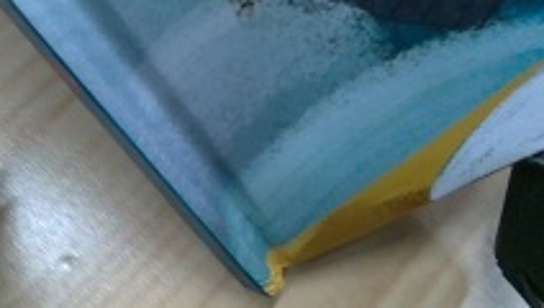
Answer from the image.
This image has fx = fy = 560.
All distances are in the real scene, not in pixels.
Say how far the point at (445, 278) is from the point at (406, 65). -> 0.043 m
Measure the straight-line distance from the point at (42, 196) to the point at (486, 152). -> 0.072 m
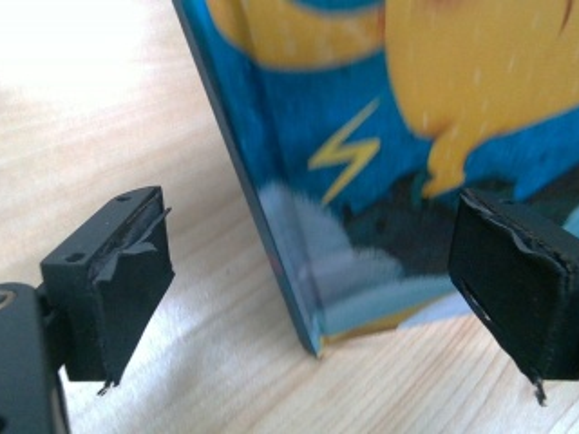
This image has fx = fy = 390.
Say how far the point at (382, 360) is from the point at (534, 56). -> 0.109 m
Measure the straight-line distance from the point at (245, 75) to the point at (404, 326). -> 0.114 m
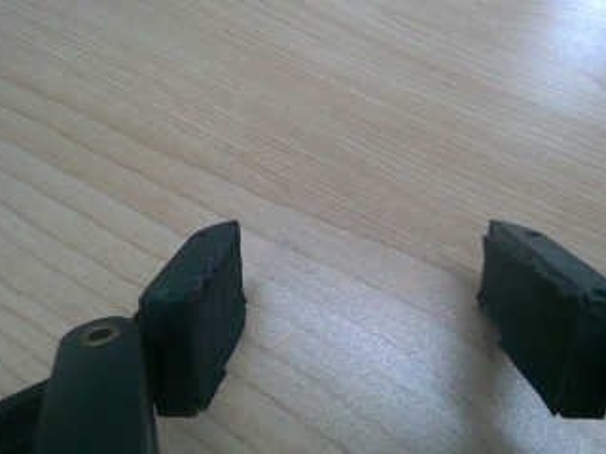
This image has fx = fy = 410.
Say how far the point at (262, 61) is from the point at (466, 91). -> 0.076 m
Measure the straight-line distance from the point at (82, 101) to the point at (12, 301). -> 0.075 m
